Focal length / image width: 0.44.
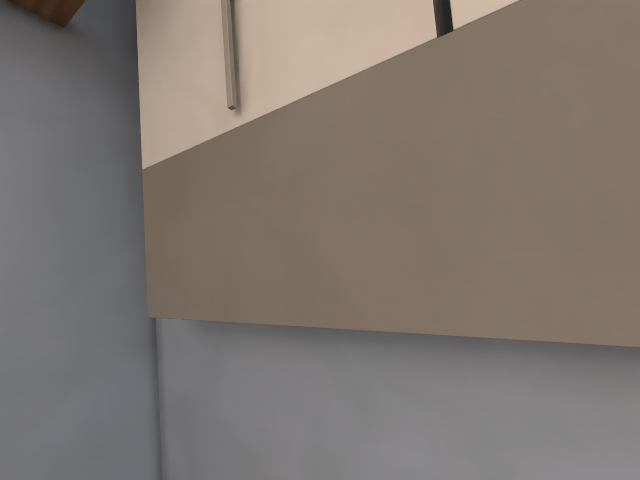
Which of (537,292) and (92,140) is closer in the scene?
(537,292)

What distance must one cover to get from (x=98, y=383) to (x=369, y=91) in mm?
1106

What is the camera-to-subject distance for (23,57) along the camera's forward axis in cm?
83.4

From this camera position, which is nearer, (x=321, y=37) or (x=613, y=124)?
(x=613, y=124)

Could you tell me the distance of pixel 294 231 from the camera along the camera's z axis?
0.521 metres

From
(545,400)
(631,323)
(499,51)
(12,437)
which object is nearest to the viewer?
(631,323)

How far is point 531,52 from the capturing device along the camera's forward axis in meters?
0.341

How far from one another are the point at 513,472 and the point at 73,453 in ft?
3.618

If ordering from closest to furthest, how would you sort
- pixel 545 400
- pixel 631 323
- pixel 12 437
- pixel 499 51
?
pixel 631 323 < pixel 499 51 < pixel 545 400 < pixel 12 437

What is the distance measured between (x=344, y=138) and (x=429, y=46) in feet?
0.544

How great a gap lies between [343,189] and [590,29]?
33.0 cm

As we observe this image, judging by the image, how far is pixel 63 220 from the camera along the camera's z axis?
2.858 feet

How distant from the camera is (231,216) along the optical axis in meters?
0.609

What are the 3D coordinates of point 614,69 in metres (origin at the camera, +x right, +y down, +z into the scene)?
(0.305, -0.176, 0.303)

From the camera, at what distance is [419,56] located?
1.343 ft

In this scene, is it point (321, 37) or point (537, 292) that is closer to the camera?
point (537, 292)

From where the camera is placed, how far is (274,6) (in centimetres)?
55.6

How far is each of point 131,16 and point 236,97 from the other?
92.0 centimetres

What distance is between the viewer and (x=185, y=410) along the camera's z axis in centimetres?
96.0

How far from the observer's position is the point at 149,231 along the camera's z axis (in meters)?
0.779

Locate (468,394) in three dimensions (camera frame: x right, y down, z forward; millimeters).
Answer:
(264, 275, 521)

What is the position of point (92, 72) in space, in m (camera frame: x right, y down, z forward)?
(-0.759, -0.559, 0.978)

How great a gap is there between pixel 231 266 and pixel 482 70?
1.731 ft
